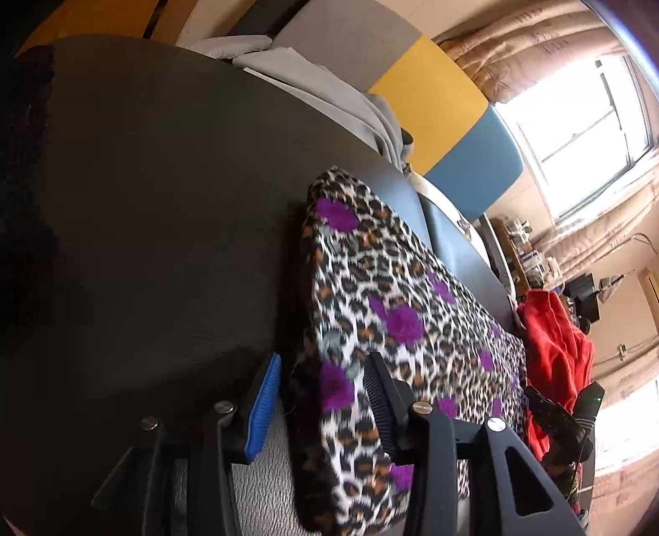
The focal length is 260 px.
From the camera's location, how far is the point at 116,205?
112 millimetres

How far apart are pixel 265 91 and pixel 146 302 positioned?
33.0cm

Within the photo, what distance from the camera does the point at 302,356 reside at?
0.132 m

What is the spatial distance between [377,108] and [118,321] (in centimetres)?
83.8

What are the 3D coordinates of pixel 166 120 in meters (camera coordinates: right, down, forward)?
(-0.139, -0.132, 0.165)

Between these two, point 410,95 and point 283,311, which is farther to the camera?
point 410,95

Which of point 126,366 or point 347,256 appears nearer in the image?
point 126,366

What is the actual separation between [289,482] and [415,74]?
1.015 meters

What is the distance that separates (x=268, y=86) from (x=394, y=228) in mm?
295

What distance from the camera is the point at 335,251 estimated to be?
0.576 feet

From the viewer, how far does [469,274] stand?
1.355 ft

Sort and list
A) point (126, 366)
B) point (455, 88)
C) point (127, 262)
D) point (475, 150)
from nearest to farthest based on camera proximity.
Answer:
point (126, 366) → point (127, 262) → point (455, 88) → point (475, 150)

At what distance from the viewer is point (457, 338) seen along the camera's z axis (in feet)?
0.748

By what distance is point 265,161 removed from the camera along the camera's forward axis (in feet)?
0.698

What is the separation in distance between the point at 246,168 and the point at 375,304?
0.147 m

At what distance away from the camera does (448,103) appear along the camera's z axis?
725 millimetres

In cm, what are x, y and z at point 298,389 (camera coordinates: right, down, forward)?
(-1.6, 6.4, 12.5)

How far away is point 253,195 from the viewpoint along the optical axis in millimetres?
182

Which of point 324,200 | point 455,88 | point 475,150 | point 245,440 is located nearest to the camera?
point 245,440

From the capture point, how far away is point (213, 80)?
240 mm

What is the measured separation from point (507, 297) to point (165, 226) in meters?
0.746

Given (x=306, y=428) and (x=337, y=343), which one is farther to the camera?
(x=337, y=343)

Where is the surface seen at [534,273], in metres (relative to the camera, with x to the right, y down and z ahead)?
(1.136, 0.005, 1.099)
